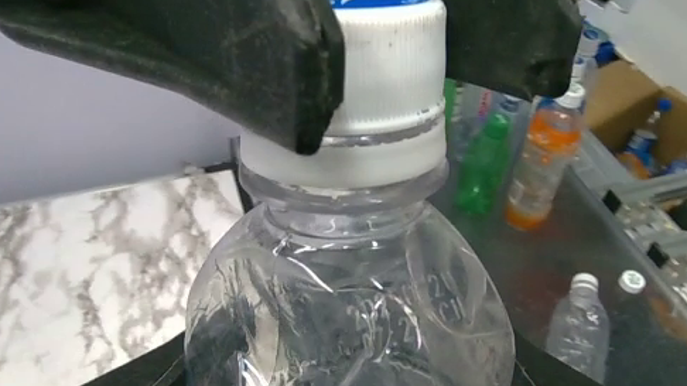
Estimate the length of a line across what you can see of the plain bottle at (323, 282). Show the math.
Physical span ≈ 5.4 cm
Edges: (195, 282), (489, 282)
Span in pixels = 489 - 195 = 294 px
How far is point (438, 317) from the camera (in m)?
0.088
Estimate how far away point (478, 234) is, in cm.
78.4
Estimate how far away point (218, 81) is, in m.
0.071
